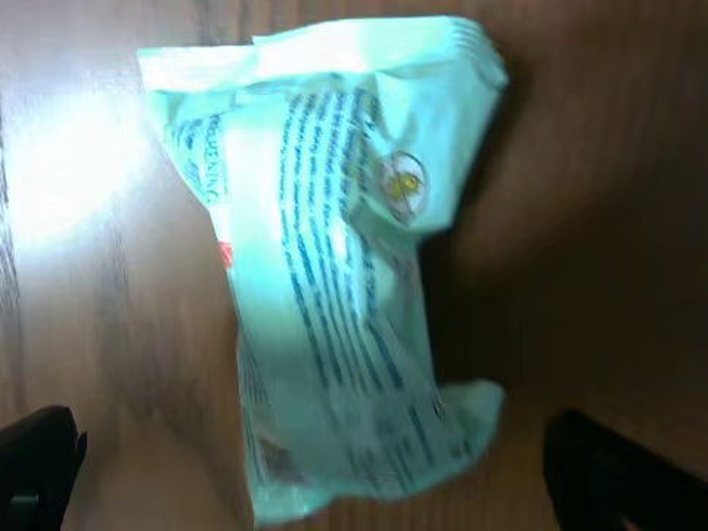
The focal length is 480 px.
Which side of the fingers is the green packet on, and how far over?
right: 4 mm
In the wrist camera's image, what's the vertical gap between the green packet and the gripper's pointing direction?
up: 58 mm
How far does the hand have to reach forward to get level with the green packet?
15 mm
